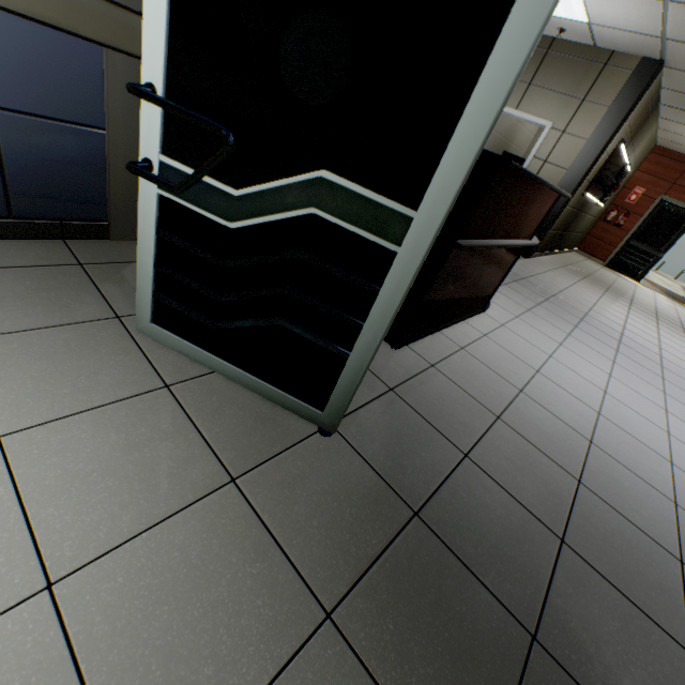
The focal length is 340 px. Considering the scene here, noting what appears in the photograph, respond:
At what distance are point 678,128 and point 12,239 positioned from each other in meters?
11.8

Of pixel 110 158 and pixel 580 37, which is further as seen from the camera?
pixel 580 37

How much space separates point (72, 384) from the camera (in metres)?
1.26

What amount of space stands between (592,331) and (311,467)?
4499 mm

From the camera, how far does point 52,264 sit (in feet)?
5.74

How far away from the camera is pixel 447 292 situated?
2.35 metres

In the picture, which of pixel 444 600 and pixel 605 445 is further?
pixel 605 445

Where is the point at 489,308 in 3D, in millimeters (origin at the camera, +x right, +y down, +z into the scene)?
(1559, -357, 3629)

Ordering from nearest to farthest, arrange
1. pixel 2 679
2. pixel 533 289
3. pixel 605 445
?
pixel 2 679 < pixel 605 445 < pixel 533 289

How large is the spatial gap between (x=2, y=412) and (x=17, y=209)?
125 cm

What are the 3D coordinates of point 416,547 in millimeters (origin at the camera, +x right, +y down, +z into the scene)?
(267, 735, 1228)

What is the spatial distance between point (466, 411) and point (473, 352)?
788 millimetres

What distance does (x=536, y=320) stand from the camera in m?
3.88

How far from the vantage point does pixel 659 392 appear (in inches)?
135

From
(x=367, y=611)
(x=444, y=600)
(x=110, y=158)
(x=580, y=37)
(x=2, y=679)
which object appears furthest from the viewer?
(x=580, y=37)

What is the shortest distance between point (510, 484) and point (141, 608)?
5.01ft

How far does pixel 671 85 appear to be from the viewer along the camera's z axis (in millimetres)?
5773

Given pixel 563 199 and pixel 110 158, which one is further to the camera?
pixel 563 199

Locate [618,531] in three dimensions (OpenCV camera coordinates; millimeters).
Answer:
(1328, 910, 1650)

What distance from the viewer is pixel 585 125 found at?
5891 millimetres

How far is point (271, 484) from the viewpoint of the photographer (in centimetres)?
122

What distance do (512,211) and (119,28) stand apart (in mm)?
2314

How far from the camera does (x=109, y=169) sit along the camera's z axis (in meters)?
1.89
